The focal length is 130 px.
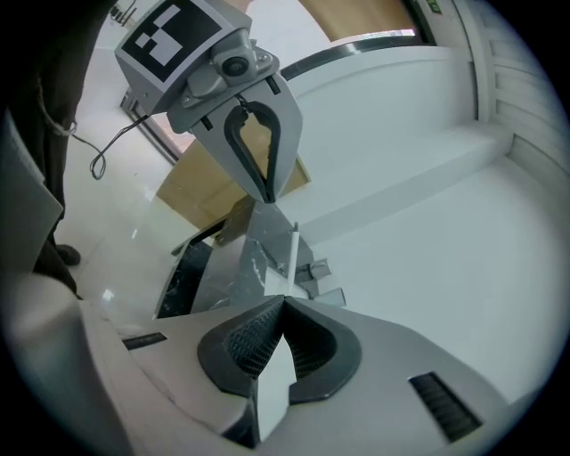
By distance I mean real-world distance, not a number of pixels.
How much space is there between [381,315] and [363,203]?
0.566 metres

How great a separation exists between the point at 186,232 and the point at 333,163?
129.7cm

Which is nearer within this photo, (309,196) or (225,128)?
(225,128)

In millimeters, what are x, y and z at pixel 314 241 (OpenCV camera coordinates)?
(194, 103, 872)

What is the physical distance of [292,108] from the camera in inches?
3.71

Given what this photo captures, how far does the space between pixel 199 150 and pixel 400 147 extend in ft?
4.259

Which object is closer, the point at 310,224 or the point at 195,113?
the point at 195,113

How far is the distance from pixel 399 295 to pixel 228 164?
764mm

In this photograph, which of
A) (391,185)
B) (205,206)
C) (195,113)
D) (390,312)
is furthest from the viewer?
(205,206)

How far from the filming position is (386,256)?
594mm

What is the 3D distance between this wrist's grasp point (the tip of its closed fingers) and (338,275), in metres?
0.697

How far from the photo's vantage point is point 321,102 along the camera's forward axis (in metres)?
0.656

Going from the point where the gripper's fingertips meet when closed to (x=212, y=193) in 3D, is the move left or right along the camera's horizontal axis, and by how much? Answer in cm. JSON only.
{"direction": "left", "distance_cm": 47.2}

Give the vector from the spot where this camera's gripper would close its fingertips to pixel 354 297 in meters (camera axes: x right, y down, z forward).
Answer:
(0.347, 0.304, 0.474)

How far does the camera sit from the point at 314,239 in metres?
0.859

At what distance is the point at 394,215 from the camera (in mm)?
680

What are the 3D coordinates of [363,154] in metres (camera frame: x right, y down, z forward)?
(0.563, -0.515, 0.821)

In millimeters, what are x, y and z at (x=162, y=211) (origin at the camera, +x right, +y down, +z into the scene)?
(-998, -119, 867)

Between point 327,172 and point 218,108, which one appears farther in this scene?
point 327,172

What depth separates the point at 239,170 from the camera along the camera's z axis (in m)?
0.117

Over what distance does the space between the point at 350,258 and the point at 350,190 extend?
15.86 inches

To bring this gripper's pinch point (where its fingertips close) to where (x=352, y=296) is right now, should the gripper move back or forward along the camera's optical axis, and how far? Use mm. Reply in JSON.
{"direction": "forward", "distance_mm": 484}

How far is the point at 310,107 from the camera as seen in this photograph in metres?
0.681

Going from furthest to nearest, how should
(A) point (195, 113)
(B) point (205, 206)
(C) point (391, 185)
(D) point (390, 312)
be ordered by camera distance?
(B) point (205, 206), (C) point (391, 185), (D) point (390, 312), (A) point (195, 113)

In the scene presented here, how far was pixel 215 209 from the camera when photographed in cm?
89.5

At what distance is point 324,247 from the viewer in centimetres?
85.6

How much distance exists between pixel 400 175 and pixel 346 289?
700 millimetres
